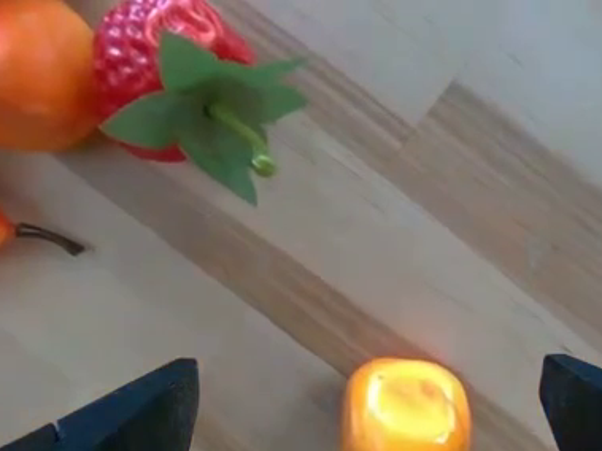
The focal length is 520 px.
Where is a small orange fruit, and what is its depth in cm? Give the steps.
Pixel: (405, 424)
Edges: (342, 426), (470, 426)
Apparent size = 470 - 342 = 128 px
Physical size ≈ 2.7 cm
Depth = focal length × physical size / apparent size = 520 × 2.7 / 128 = 11.0 cm
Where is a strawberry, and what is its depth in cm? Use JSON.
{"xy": [170, 57], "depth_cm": 8.3}
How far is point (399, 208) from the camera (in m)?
0.119
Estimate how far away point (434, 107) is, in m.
0.114
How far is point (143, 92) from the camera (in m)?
0.090
